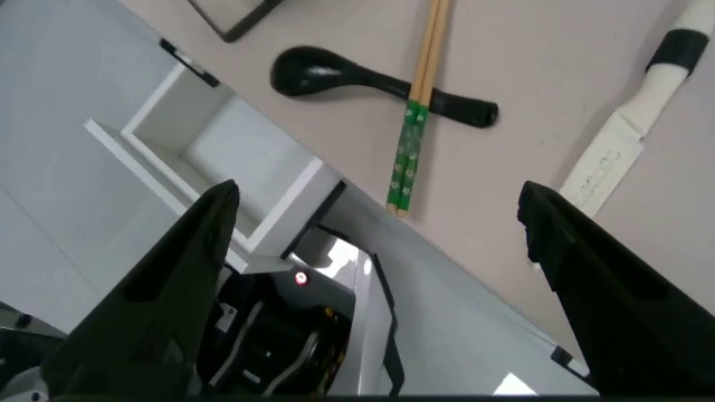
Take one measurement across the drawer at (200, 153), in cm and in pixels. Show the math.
Actual size: about 34.7 cm
Edges: (141, 107), (299, 230)
Size in pixels = sqrt((299 - 141)^2 + (230 - 107)^2) = 200 px
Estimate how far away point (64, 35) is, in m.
1.280
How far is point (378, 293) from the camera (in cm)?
79.1
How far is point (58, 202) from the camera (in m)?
1.247
